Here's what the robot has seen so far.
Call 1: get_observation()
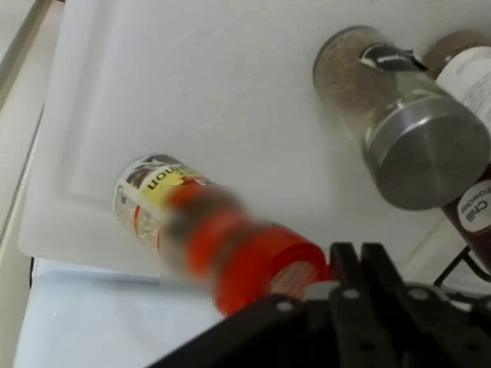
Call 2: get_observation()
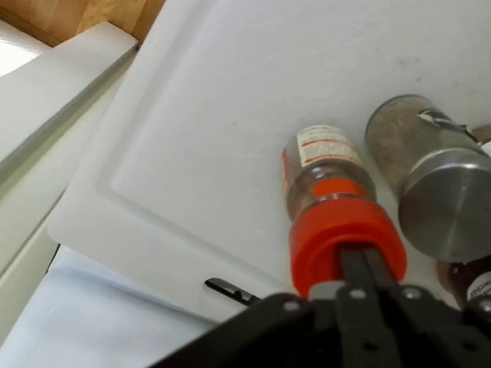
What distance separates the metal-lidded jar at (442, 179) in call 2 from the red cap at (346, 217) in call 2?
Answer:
Straight line: 41 millimeters.
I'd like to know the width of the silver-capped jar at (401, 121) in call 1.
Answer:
About 39 millimeters, judging by the image.
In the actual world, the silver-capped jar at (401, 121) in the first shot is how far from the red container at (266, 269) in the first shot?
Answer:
The distance is about 72 millimeters.
